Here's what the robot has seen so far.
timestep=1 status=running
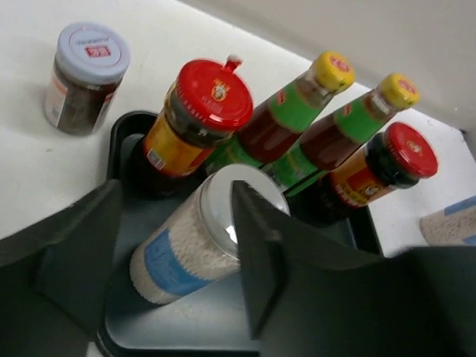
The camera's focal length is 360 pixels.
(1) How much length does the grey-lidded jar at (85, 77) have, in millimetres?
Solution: 108 millimetres
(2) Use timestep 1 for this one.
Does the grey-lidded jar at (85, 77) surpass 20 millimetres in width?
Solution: yep
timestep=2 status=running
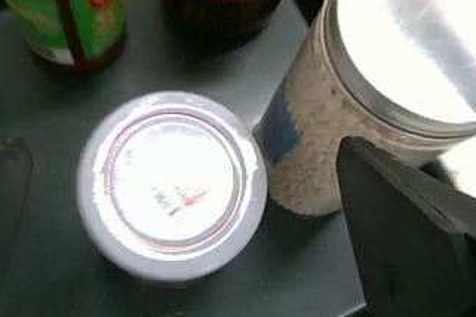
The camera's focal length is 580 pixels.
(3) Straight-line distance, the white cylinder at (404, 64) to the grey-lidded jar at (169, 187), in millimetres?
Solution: 82 millimetres
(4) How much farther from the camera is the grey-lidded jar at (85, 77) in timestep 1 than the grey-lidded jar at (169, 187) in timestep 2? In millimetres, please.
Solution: 108 millimetres
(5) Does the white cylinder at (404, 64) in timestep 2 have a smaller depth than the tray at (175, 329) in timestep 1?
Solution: yep
